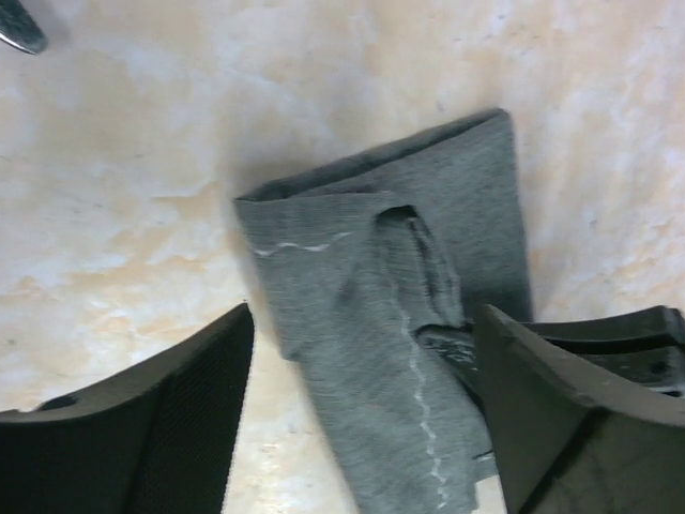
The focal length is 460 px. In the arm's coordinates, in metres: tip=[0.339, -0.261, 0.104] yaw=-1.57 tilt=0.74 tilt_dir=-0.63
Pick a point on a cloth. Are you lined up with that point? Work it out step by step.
Cloth: at (385, 240)
Spot straight below the gripper: (294, 263)
Error right in the picture ≈ 0.048 m
Error up in the picture ≈ 0.004 m
Picture right, in the arm's axes = (cos(yaw), sin(yaw)) = (cos(-1.57), sin(-1.57)) = (0.001, -1.000)
Picture up, in the arm's axes = (-sin(yaw), cos(yaw)) = (1.000, 0.001)
Move = error right × picture right + error up × picture up = 0.048 × (0.001, -1.000) + 0.004 × (1.000, 0.001) = (0.004, -0.048) m
New position = tip + move = (0.339, -0.261) + (0.004, -0.048) = (0.343, -0.309) m
Distance to move = √(0.004² + (-0.048)²) = 0.048 m
Lined up (within 0.02 m)? 0.048 ≥ 0.02, so no
